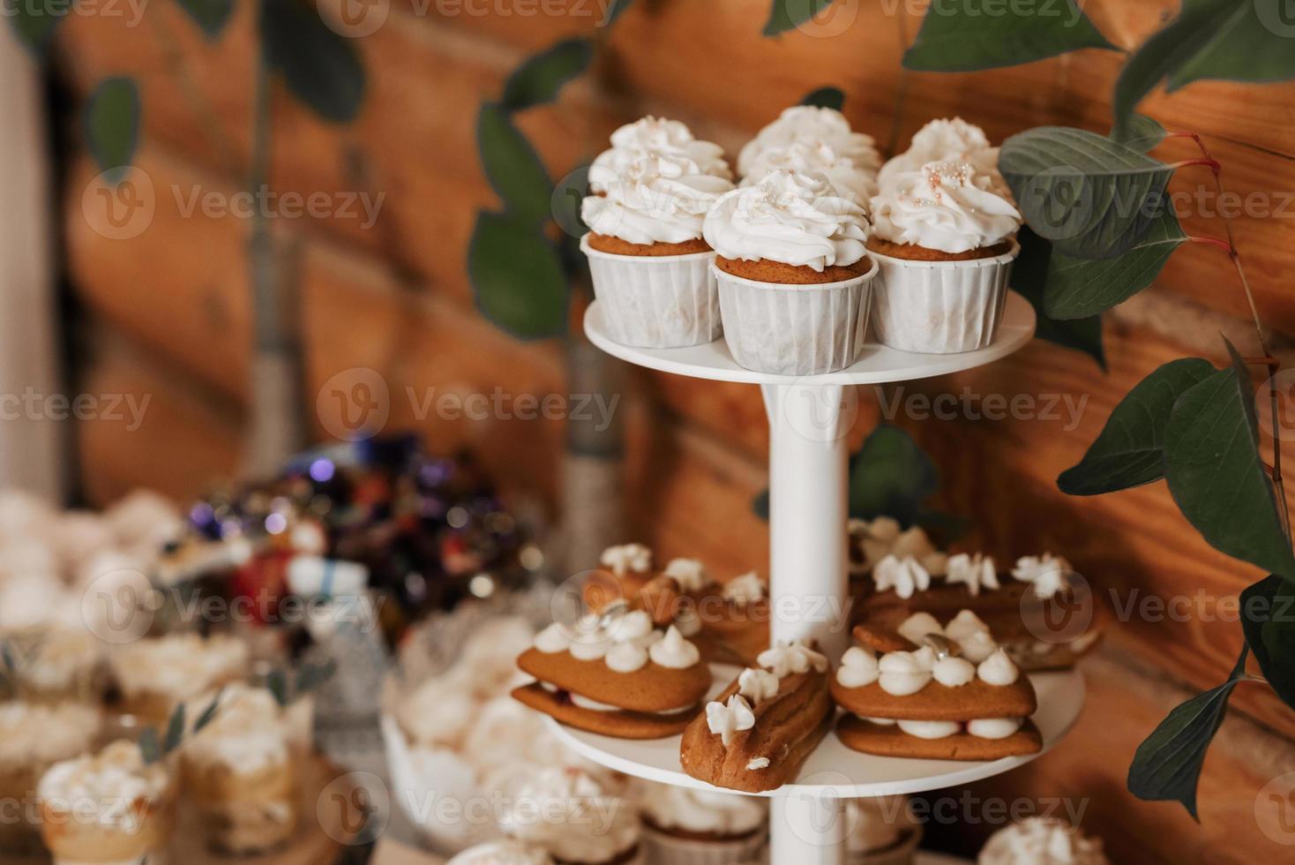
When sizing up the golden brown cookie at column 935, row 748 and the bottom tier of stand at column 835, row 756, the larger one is the bottom tier of stand.
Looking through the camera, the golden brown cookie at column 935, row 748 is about 83.4 centimeters away.
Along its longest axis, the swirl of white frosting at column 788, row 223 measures 6.5 centimeters.
